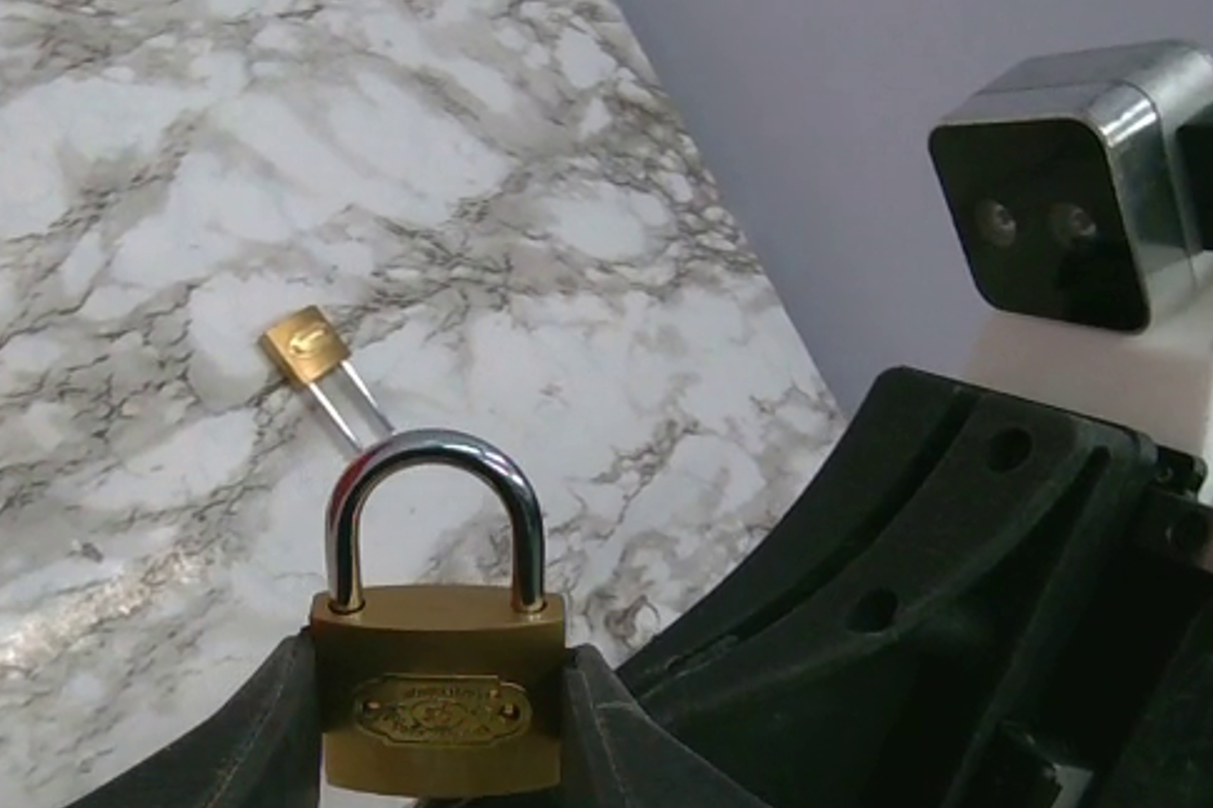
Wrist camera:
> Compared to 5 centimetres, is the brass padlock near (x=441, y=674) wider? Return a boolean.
false
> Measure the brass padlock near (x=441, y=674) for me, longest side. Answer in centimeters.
5.6 centimetres
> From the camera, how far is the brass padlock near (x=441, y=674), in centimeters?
14.0 centimetres
